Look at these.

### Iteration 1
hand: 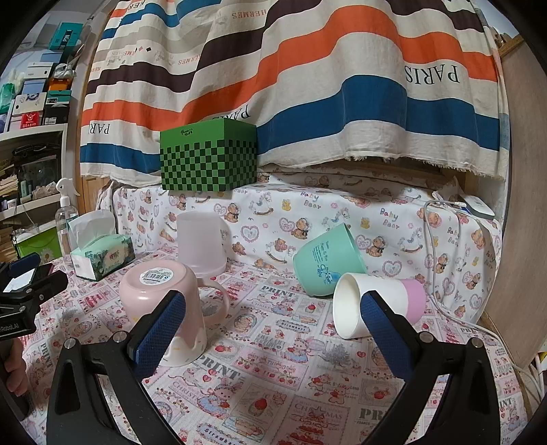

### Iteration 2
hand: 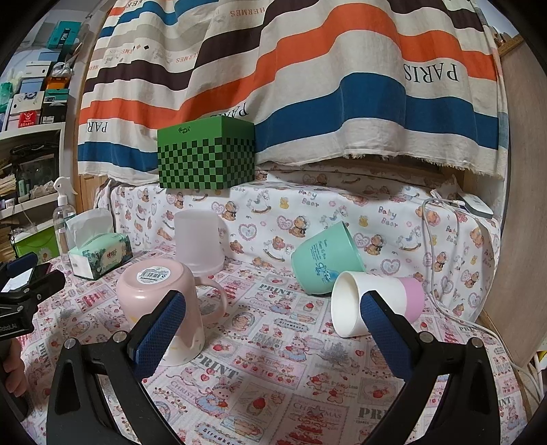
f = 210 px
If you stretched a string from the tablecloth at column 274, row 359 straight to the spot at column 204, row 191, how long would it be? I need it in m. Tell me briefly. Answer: approx 0.33 meters
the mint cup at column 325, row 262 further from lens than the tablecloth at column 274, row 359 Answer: Yes.
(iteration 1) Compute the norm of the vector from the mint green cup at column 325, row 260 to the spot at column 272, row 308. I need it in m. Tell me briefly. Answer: Around 0.10 meters.
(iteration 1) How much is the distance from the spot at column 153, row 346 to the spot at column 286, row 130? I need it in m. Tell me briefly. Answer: Somewhere around 0.37 meters.
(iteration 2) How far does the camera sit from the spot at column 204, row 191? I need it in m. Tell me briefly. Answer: The spot at column 204, row 191 sits about 0.40 meters away.
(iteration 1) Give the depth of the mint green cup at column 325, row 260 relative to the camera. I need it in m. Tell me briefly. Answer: Roughly 0.27 meters from the viewpoint.
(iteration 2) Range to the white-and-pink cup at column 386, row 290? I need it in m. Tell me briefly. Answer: Estimated at 0.20 meters.
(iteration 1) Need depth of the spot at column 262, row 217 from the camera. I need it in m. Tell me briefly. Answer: It's 0.38 meters away.
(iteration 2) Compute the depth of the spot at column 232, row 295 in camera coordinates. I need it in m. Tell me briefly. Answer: Approximately 0.31 meters.
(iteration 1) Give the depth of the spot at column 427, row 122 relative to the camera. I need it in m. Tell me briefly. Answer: Approximately 0.25 meters.
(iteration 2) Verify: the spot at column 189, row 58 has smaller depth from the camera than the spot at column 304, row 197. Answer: No.
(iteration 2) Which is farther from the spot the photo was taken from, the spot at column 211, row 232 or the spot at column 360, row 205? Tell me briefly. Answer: The spot at column 211, row 232 is more distant.
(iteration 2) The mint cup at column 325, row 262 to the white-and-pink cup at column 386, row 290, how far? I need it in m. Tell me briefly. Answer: Close to 0.09 meters.
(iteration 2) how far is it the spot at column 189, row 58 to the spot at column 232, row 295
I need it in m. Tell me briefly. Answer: Somewhere around 0.62 meters.
